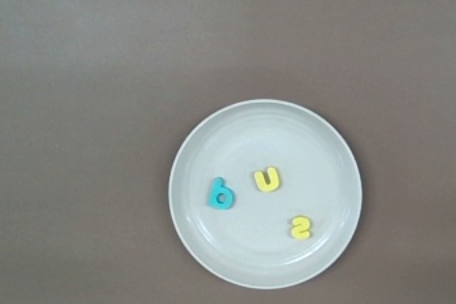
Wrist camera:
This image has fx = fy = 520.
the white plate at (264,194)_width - 19.8 cm
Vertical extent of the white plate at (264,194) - 1.7 cm
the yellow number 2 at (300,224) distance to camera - 54.9 cm
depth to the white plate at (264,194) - 54.8 cm
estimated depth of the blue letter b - 54.8 cm
